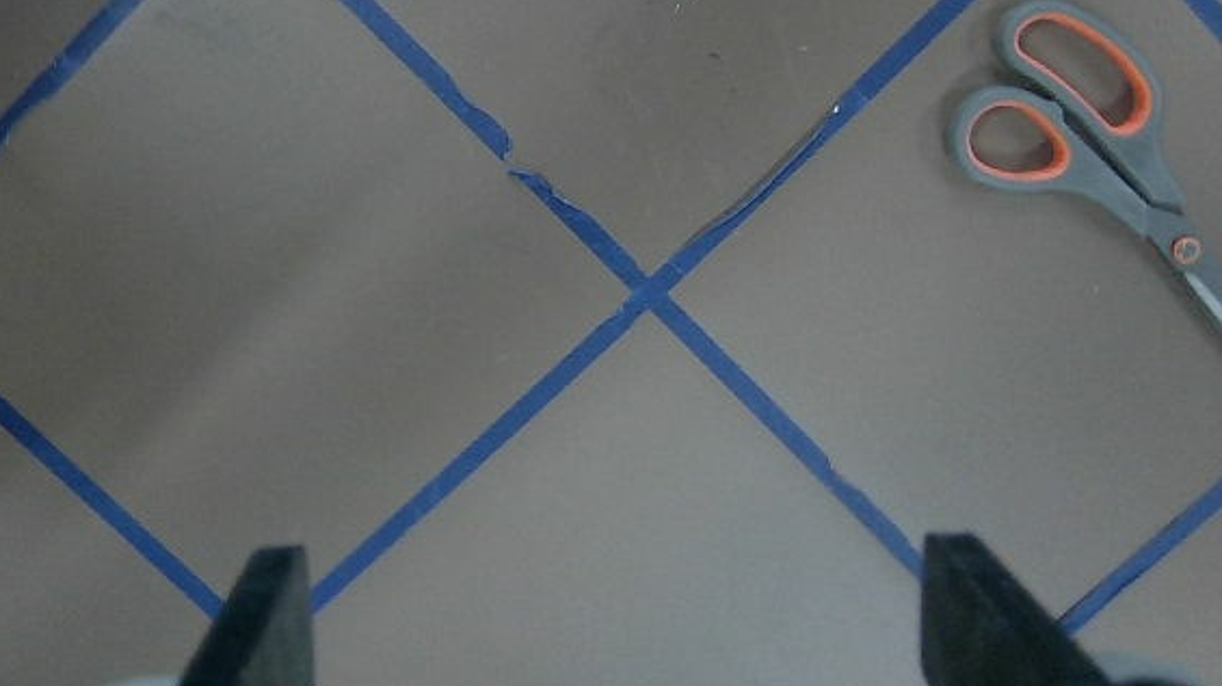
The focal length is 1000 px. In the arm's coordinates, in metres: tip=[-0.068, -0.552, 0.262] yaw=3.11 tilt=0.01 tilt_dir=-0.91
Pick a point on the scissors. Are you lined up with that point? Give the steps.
Scissors: pixel (1104, 161)
Going straight down, the gripper lands at: (571, 276)
Offset right in the picture ~ 0.212 m
Offset up in the picture ~ 0.045 m
Picture right, in the arm's axes = (cos(yaw), sin(yaw)) = (cos(3.11), sin(3.11)) = (-1.000, 0.032)
Picture up, in the arm's axes = (-sin(yaw), cos(yaw)) = (-0.032, -1.000)
Move = offset right * picture right + offset up * picture up = 0.212 * (-1.000, 0.032) + 0.045 * (-0.032, -1.000) = (-0.213, -0.038) m
Goal = tip + move = (-0.068, -0.552) + (-0.213, -0.038) = (-0.281, -0.590) m
Distance to move = sqrt((-0.213)**2 + (-0.038)**2) = 0.216 m
Lined up (within 0.02 m)? 0.216 >= 0.02, so no
